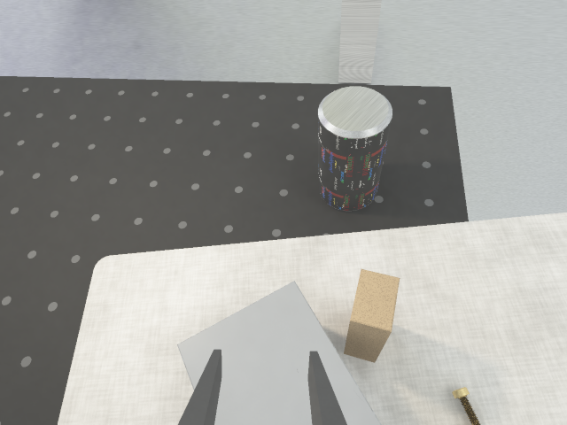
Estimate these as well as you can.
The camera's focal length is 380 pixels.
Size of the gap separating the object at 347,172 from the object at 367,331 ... 112 mm
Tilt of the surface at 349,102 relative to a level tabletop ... 0 degrees
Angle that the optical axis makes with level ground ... 57 degrees
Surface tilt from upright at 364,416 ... 90 degrees
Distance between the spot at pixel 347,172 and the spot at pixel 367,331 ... 155 mm
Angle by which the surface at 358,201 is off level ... 90 degrees
